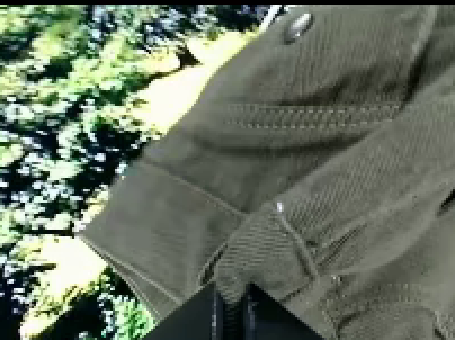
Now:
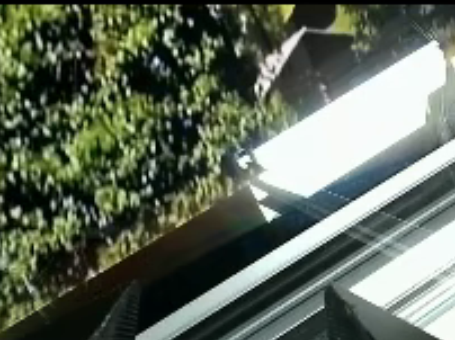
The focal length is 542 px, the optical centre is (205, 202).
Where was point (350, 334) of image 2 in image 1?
on the gripper
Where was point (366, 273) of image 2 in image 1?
out of view
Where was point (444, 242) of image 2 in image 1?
out of view
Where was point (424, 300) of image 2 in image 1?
out of view
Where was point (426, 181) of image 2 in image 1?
out of view
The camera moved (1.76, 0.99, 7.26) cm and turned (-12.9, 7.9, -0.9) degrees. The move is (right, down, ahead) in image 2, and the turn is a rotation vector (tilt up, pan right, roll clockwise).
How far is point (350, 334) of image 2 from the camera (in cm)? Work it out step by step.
In image 1: it moves with the camera, so can't triangulate
Depth by eye ≈ 9.8 cm
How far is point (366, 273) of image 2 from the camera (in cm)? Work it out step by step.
In image 1: out of view, so can't triangulate
Depth by eye ≈ 28.6 cm
